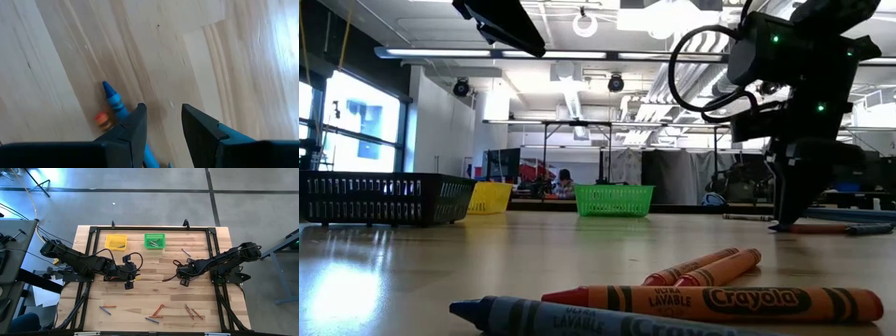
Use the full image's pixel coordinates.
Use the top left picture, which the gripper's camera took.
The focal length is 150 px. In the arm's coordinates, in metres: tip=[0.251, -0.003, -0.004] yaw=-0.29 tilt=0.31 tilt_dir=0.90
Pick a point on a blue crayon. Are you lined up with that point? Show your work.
Blue crayon: pixel (113, 100)
Spot straight below the gripper: (164, 107)
Gap right in the image ~ -0.037 m
Gap up in the image ~ 0.007 m
Image right, in the arm's axes = (cos(yaw), sin(yaw)) = (cos(-0.29), sin(-0.29)) = (0.958, -0.286)
Image up, in the arm's axes = (-sin(yaw), cos(yaw)) = (0.286, 0.958)
Move = gap right * image right + gap up * image up = -0.037 * (0.958, -0.286) + 0.007 * (0.286, 0.958) = (-0.033, 0.017) m
New position = tip + move = (0.251, -0.003) + (-0.033, 0.017) = (0.218, 0.014) m
Distance to move = sqrt((-0.033)**2 + 0.017**2) = 0.037 m
Lined up (within 0.02 m)? 0.037 >= 0.02, so no
